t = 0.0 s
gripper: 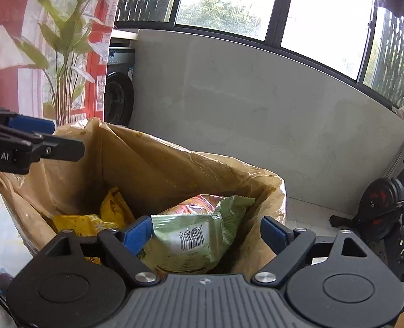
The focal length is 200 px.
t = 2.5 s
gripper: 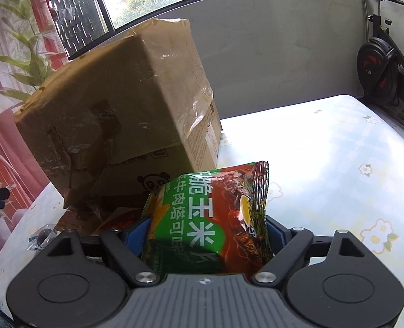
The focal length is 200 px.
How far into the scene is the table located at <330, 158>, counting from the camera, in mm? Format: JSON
{"estimate_mm": 250}

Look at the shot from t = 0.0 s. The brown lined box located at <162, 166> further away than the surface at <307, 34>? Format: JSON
{"estimate": false}

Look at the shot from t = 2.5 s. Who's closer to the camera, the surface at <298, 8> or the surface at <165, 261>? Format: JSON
{"estimate": "surface at <165, 261>"}

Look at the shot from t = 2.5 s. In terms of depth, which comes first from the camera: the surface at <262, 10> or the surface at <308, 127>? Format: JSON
{"estimate": "surface at <308, 127>"}

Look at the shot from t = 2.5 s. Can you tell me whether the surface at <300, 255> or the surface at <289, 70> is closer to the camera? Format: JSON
{"estimate": "surface at <300, 255>"}

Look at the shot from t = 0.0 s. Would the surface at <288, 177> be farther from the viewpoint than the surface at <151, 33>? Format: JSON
{"estimate": true}

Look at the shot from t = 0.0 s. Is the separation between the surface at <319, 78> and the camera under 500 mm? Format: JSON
{"estimate": false}

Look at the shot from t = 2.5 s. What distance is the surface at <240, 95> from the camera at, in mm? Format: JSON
{"estimate_mm": 1488}

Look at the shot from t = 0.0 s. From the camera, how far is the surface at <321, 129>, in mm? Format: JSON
{"estimate_mm": 1250}

